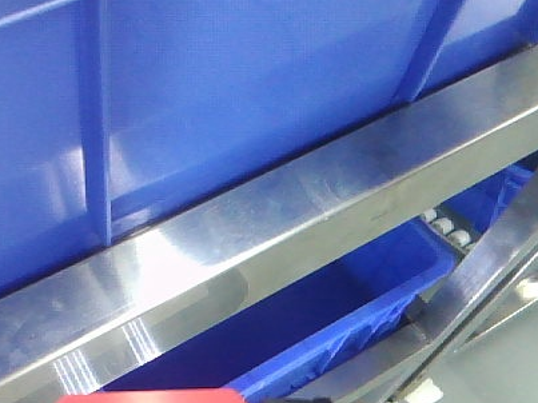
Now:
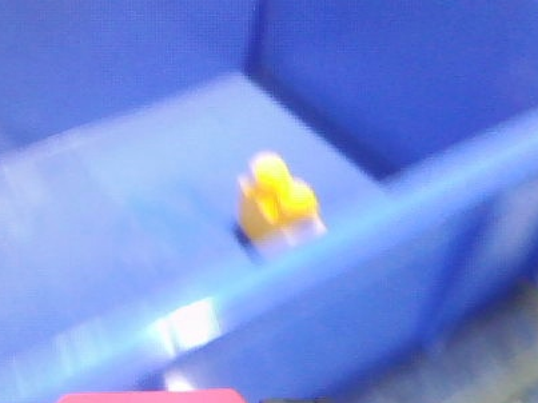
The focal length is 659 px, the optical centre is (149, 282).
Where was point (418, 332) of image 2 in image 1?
[402, 78]
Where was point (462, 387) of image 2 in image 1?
[444, 140]
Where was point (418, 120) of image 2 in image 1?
out of view
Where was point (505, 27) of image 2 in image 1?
out of view
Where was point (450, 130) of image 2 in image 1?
out of view
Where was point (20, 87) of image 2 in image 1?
out of view
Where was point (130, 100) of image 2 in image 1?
out of view
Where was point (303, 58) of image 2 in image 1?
out of view
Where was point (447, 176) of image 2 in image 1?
out of view
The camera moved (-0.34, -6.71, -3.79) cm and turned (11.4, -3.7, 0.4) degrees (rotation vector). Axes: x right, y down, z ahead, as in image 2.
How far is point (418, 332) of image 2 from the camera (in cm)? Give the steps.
Match in image 1: (402, 78)
Lens distortion: small
With the camera's turn undone = (402, 78) rotated by (-11.4, 3.7, -0.4) degrees = (440, 210)
Parallax in y = 210 - 332 = -122 px
Pixels from centre = 210 - 282 = -72 px
Depth = (focal length × move down - pixels from centre × move ahead) / parallax = (659 × (-6.71) - (-72) × (-3.79)) / (-122) = (-4421.89 - 272.88) / (-122) = -4694.77 / (-122) = 38.5 cm
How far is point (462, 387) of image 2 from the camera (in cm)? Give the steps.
Match in image 1: (444, 140)
Lens distortion: small
With the camera's turn undone = (444, 140) rotated by (-11.4, 3.7, -0.4) degrees = (489, 269)
Parallax in y = 269 - 387 = -118 px
Pixels from centre = 269 - 282 = -13 px
Depth = (focal length × move down - pixels from centre × move ahead) / parallax = (659 × (-6.71) - (-13) × (-3.79)) / (-118) = (-4421.89 - 49.27) / (-118) = -4471.16 / (-118) = 37.9 cm
